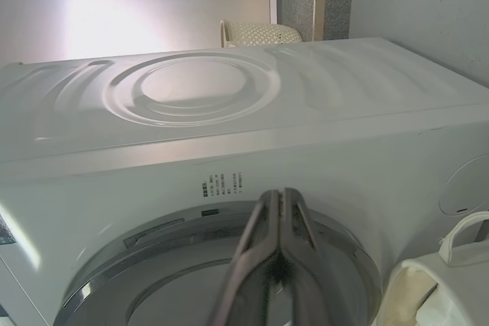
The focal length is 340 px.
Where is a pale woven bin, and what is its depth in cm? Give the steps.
Location: (239, 33)
Endpoints: (220, 33), (298, 33)
Size in pixels = 298 − 220 = 78 px
True size ≈ 24.3 cm
Distance = focal length × true size ÷ size in pixels = 340 × 24.3 ÷ 78 = 105.9 cm
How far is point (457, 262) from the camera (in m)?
0.440
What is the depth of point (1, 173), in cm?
35.3
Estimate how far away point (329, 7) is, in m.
0.983
